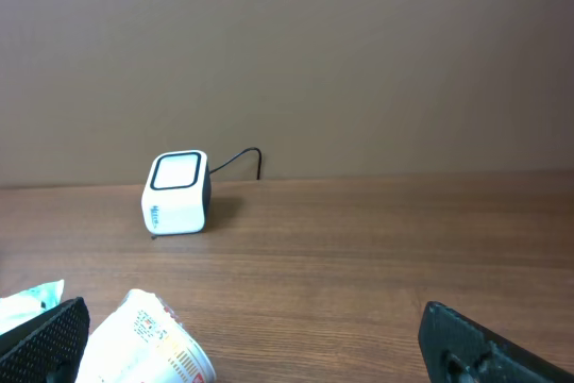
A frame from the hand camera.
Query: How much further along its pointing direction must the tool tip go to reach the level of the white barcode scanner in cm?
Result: 37.5 cm.
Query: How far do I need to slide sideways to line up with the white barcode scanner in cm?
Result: Left 11.1 cm.
